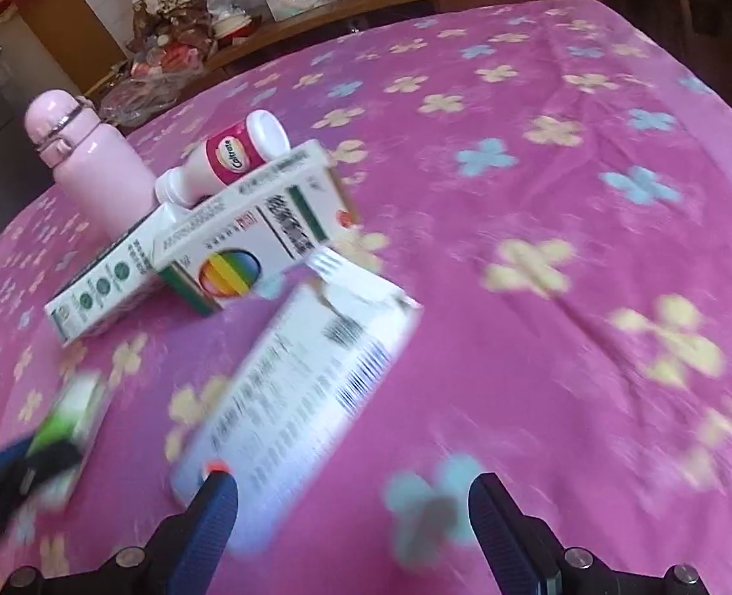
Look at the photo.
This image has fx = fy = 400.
### is point <67, 594> behind point <457, 225> depth-wise
no

### Looking at this photo, is point <453, 208> farther from the camera than point <540, 329>?
yes

### Find the distance between point <67, 594> and point <166, 427>. Report lengths in centimetres. A rough figure will do.
Just about 14 cm.

### Which one is deeper in the image, point <56, 316> or point <166, 427>?
Point <56, 316> is further.

### What's the camera's distance to point <417, 394>, in centimetres? A rough figure will do.
Approximately 15 cm.

### Give me the direct distance from point <453, 208> to point <417, 394>. Report lengths in centimetres. A rough figure will do.
10 cm or so.

### What's the spatial distance between point <56, 316> and point <457, 225>, in centimetres? A rough figure will do.
Roughly 25 cm.

